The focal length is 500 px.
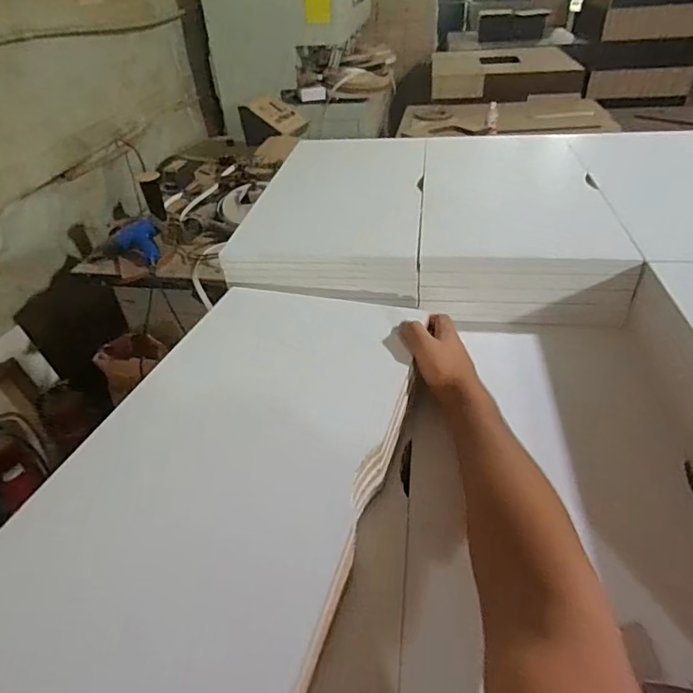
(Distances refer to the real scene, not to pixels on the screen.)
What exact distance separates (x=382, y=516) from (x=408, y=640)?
11.6 centimetres

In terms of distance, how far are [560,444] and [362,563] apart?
26.4cm

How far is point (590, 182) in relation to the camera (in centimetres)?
90.2

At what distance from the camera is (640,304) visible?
2.221 ft

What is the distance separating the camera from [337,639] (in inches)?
16.28

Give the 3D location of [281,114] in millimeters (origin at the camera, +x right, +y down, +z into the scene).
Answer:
(-302, -1084, 2316)

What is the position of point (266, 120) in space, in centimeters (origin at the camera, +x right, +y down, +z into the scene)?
(-36.7, -104.3, 228.8)

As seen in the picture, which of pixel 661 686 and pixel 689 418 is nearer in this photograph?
pixel 661 686

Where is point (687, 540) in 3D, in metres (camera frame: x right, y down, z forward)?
(0.359, 0.204, 0.522)

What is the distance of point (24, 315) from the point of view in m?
1.953

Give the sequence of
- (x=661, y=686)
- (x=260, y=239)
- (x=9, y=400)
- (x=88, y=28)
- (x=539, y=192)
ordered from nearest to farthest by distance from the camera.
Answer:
1. (x=661, y=686)
2. (x=260, y=239)
3. (x=539, y=192)
4. (x=9, y=400)
5. (x=88, y=28)

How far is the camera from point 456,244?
881 millimetres

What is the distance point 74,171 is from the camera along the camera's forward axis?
6.800ft

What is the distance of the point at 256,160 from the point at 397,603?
1.980 m

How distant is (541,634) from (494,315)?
495 mm

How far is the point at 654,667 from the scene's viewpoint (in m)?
0.390

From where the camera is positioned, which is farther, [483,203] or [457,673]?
[483,203]

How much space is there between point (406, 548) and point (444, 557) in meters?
0.036

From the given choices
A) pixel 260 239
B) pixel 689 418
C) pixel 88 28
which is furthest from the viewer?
pixel 88 28

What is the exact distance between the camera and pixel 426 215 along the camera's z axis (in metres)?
0.921

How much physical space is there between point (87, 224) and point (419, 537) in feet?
7.171

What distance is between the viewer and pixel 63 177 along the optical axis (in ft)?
6.616

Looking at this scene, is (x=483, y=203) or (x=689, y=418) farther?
(x=483, y=203)
